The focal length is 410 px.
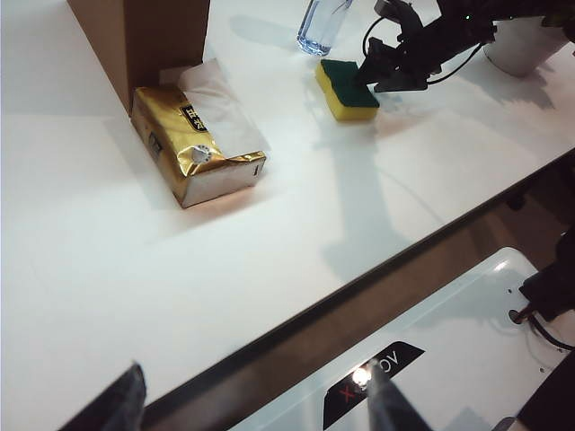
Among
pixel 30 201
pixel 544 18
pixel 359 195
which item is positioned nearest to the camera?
pixel 30 201

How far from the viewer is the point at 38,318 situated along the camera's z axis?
14.09 inches

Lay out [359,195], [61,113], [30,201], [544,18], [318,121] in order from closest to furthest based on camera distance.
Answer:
[30,201] < [61,113] < [359,195] < [318,121] < [544,18]

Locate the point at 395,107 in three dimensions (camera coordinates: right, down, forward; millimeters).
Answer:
(172, -187, 700)

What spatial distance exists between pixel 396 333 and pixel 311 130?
30.7 centimetres

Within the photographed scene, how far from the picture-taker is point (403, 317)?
1.592 ft

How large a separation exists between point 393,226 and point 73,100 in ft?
1.414

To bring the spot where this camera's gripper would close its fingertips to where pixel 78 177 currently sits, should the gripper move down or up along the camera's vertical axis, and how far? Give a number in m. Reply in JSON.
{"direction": "up", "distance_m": 0.080}

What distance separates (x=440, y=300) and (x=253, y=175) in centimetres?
28.1

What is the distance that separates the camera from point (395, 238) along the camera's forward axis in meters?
0.540

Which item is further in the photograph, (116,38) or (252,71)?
(252,71)

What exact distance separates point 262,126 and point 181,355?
327 mm

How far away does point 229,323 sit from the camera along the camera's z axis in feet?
1.339

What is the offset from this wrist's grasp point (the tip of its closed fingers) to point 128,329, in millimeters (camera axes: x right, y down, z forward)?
(-144, 66, 281)

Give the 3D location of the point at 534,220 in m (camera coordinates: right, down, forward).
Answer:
(0.994, 0.016, 1.707)

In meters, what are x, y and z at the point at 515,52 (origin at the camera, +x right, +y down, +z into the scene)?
(0.457, -0.341, 0.852)

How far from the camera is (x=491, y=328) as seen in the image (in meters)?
0.513

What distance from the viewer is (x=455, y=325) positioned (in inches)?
19.59

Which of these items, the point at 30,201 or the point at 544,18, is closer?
the point at 30,201

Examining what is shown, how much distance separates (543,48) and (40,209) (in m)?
0.926

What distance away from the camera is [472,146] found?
709mm

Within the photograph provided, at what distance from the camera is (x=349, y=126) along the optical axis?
63.3 cm

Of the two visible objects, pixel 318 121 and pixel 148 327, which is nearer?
pixel 148 327

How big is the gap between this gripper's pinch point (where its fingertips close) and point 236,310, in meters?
0.332

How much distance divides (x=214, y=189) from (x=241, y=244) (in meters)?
0.070

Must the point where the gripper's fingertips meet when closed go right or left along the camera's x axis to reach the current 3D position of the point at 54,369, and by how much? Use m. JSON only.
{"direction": "left", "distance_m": 0.192}

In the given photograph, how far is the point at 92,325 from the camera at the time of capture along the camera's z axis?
36.9cm
